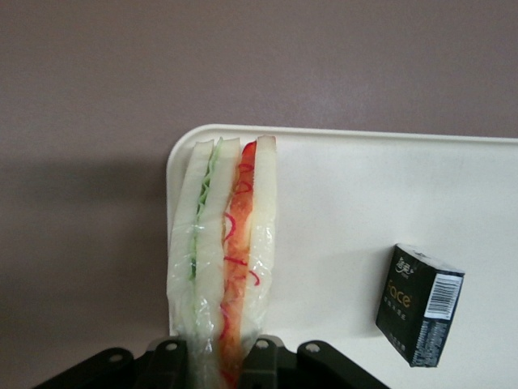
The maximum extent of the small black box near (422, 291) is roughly 75 millimeters.
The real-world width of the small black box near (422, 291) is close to 53 millimeters.
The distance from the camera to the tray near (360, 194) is 250 millimeters.
